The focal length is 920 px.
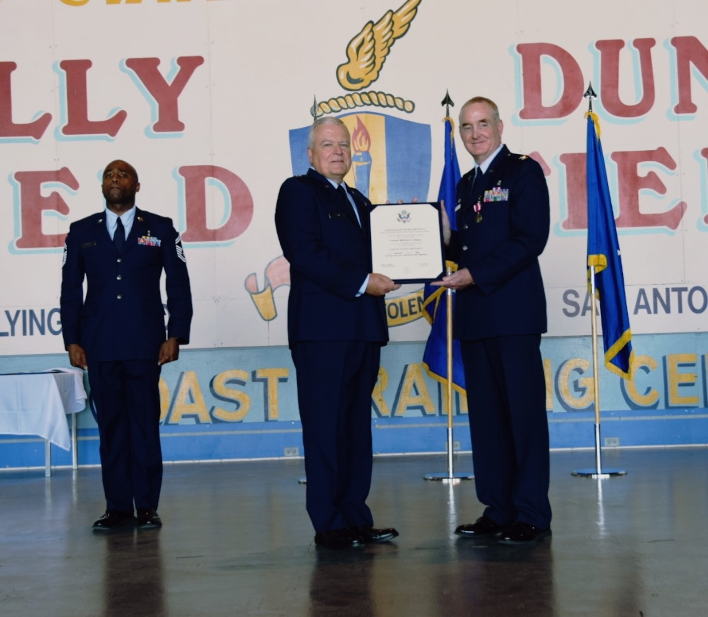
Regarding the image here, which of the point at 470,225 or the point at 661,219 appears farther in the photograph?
the point at 661,219

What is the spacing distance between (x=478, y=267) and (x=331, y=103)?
3.76 metres

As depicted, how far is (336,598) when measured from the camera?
2438 millimetres

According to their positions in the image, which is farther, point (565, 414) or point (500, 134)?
point (565, 414)

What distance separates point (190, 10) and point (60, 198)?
1686mm

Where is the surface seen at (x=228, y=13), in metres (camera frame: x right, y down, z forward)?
(-0.92, -2.17, 6.74)

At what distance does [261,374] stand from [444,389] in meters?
1.33

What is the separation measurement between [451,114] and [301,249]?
3715mm

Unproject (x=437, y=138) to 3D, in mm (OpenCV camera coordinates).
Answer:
(610, -1242, 6691)

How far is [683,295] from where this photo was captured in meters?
6.61

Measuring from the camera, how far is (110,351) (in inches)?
154

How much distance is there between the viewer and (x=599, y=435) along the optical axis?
5.34 meters

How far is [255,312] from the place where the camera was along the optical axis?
6.67 m

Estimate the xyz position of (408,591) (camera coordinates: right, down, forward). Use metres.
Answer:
(0.15, 0.77, 2.49)

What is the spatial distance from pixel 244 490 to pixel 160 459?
105cm

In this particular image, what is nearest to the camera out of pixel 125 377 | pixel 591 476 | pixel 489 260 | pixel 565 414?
pixel 489 260

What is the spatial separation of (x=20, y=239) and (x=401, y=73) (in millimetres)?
3044

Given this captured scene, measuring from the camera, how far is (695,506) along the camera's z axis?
3916mm

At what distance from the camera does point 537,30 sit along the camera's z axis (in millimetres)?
6719

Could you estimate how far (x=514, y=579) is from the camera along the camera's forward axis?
260 centimetres

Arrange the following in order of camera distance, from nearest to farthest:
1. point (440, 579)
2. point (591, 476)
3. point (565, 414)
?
point (440, 579), point (591, 476), point (565, 414)

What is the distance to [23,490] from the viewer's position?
5383 millimetres

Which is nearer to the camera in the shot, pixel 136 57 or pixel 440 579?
pixel 440 579
